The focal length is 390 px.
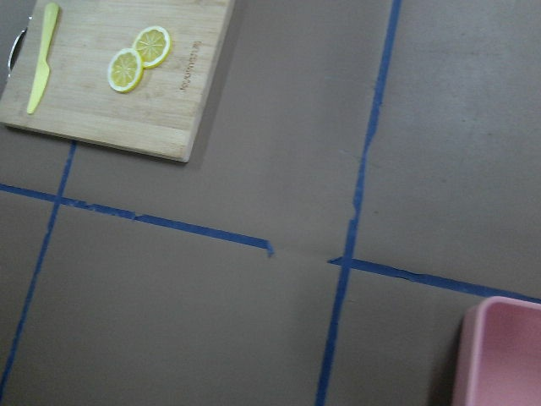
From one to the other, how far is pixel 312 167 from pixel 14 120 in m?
0.447

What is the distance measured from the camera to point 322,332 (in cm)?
40.4

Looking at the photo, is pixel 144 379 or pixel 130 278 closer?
pixel 144 379

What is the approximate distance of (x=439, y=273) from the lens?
1.262 ft

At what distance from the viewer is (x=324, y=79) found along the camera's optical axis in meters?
0.460

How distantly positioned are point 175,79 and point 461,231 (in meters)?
0.381

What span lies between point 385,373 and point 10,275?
0.498 metres

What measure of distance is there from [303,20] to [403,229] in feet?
0.928

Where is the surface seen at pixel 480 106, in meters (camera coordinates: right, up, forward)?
(0.217, 0.098, 0.405)

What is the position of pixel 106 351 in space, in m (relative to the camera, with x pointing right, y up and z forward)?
(-0.199, -0.180, 0.470)

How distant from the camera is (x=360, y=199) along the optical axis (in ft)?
1.381

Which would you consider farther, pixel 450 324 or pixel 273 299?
pixel 273 299

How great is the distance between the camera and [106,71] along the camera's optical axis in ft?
1.761

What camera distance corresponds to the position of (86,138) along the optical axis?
1.721 ft

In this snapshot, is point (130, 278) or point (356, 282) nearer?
point (356, 282)

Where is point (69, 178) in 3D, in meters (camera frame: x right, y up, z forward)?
(-0.278, 0.033, 0.538)

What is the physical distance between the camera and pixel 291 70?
475 millimetres

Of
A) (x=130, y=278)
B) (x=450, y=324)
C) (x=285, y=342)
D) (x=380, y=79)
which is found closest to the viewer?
(x=450, y=324)

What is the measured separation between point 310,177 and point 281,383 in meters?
0.222

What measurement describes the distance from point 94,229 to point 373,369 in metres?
0.377

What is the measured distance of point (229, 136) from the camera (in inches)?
18.93

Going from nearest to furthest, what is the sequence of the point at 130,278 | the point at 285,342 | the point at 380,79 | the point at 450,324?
the point at 450,324
the point at 285,342
the point at 380,79
the point at 130,278

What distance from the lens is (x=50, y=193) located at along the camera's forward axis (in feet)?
1.780
